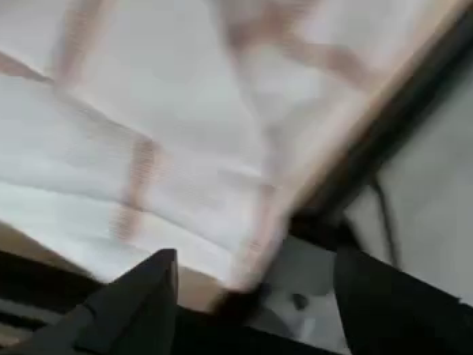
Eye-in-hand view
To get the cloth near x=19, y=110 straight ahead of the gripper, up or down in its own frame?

up

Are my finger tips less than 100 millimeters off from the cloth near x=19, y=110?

yes

